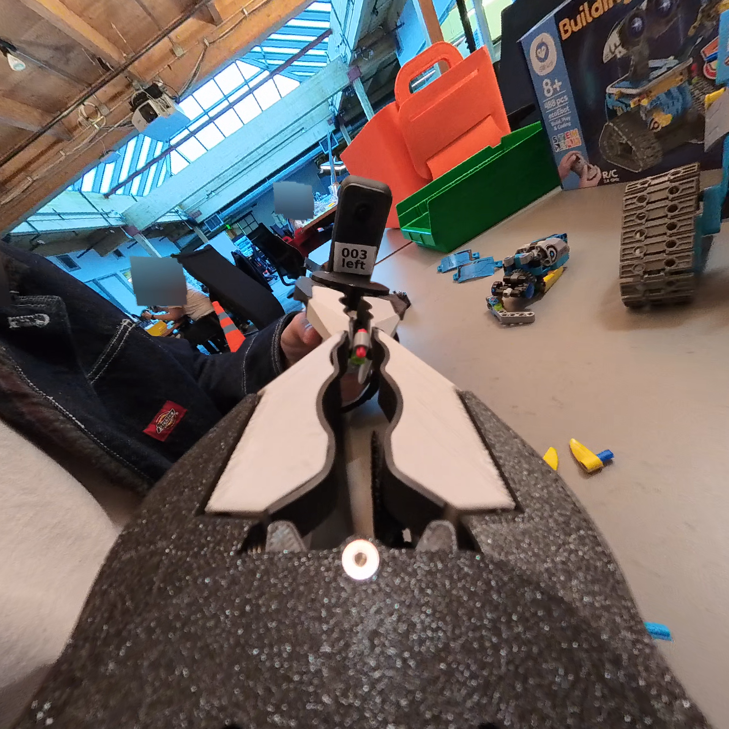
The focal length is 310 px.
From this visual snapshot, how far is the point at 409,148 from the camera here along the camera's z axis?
66.4 cm

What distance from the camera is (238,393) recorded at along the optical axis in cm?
37.7

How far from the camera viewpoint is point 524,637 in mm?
43

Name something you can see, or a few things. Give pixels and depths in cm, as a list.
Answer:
- printed box [631,87]: 35.6 cm
- orange folder case [434,118]: 65.5 cm
- grey tracked assembly [663,236]: 21.3 cm
- green stub [357,358]: 15.4 cm
- green bin [473,193]: 53.1 cm

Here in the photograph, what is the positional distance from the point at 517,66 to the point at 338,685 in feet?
5.41

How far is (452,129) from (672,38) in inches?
17.24

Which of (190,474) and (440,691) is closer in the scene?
(440,691)

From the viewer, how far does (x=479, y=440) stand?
0.258 ft

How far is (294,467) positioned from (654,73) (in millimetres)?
540

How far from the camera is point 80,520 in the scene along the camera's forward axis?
226 millimetres

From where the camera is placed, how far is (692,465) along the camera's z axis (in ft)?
0.50

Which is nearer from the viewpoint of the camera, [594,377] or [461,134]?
[594,377]

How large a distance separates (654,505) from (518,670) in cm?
16.2

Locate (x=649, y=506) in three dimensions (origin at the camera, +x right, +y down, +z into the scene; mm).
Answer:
(137, 68, 147)

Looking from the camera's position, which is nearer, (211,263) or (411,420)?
(411,420)

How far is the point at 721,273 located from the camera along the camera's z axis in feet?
0.76

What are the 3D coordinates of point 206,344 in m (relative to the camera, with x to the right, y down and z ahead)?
(-1.740, -0.220, 3.372)

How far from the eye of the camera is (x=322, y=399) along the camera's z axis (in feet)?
0.30
